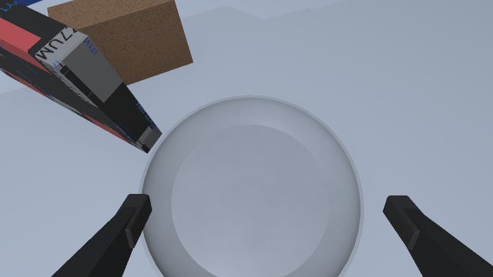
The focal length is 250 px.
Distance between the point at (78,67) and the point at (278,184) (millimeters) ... 143
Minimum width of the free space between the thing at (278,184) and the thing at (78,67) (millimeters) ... 13
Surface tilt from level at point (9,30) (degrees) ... 0
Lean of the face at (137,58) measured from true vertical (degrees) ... 0
